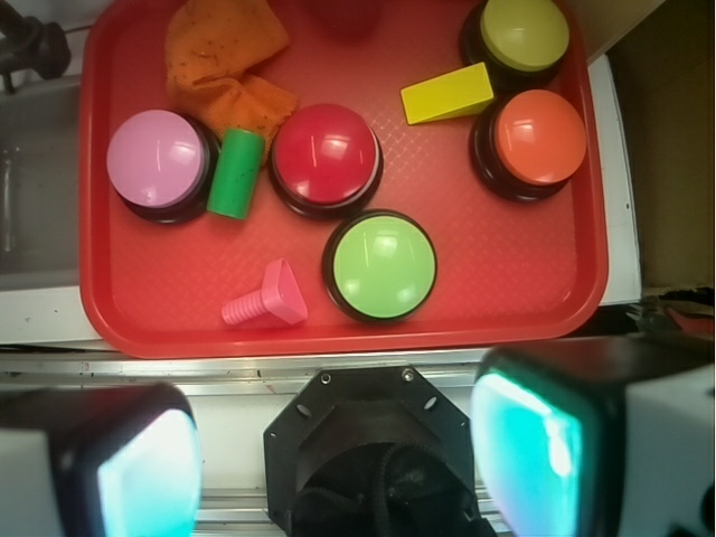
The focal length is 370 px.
Question: How far from the spot at pixel (696, 168) is the green button seen at (383, 266) in metres? Answer in JSON.
Answer: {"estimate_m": 0.261}

